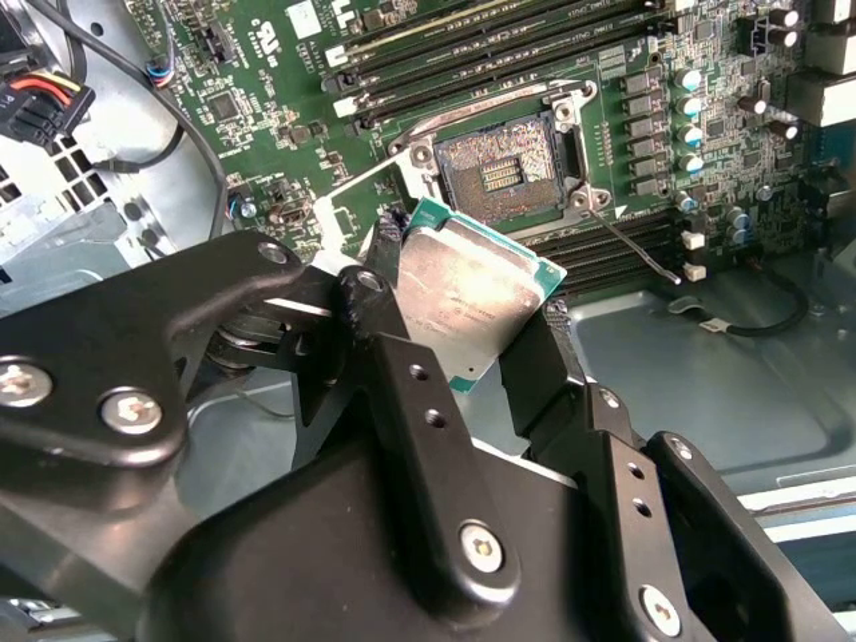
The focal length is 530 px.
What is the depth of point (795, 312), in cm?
25.5
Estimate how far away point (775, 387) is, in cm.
23.1
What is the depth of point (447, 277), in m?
0.141
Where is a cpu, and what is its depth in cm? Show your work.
Location: (471, 286)
Endpoints: (405, 240), (516, 333)
Size in the image = √((516 − 405)² + (333 − 240)²) = 145 px
Physical size ≈ 4.1 cm
Distance from the camera = focal length × physical size ÷ size in the image = 530 × 4.1 ÷ 145 = 15.0 cm
